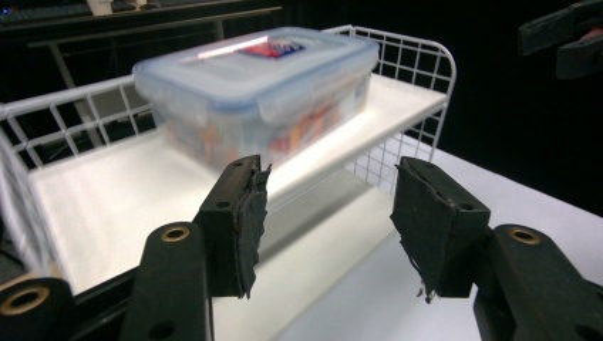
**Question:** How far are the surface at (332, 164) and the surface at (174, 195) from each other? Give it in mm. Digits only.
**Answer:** 133

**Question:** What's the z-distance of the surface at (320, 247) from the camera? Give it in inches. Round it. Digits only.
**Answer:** 16

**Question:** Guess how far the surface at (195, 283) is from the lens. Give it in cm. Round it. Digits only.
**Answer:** 6

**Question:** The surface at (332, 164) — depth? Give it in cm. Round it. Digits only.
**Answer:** 26

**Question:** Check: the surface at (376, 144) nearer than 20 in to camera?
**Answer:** yes

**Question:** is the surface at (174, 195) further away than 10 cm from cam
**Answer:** yes

